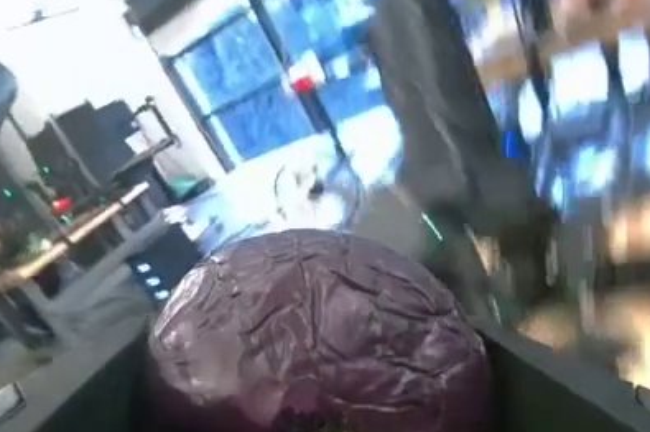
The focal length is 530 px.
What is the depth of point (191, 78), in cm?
422.6
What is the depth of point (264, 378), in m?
0.08
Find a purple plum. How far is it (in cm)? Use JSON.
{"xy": [316, 378], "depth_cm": 7.8}
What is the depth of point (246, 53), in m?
4.09
